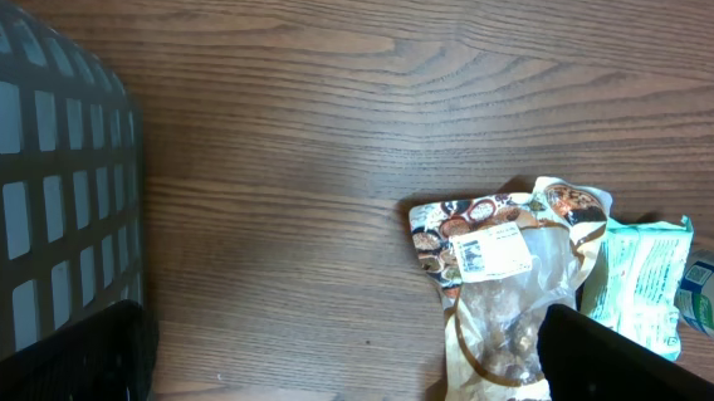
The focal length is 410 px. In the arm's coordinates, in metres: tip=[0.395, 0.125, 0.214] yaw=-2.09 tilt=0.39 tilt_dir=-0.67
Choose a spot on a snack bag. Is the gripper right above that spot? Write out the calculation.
Snack bag: at (504, 244)
Spot straight below the gripper: (326, 200)
Offset right in the picture ≈ 0.126 m
Offset up in the picture ≈ -0.026 m
Picture right, in the arm's axes = (cos(yaw), sin(yaw)) = (cos(-2.09), sin(-2.09)) = (-0.496, -0.868)
Picture up, in the arm's axes = (-sin(yaw), cos(yaw)) = (0.868, -0.496)
Move = offset right × picture right + offset up × picture up = 0.126 × (-0.496, -0.868) + (-0.026) × (0.868, -0.496) = (-0.085, -0.096) m
New position = tip + move = (0.395, 0.125) + (-0.085, -0.096) = (0.310, 0.029) m
Length of the move = √((-0.085)² + (-0.096)²) = 0.128 m
Lined up (within 0.02 m)? 0.128 ≥ 0.02, so no
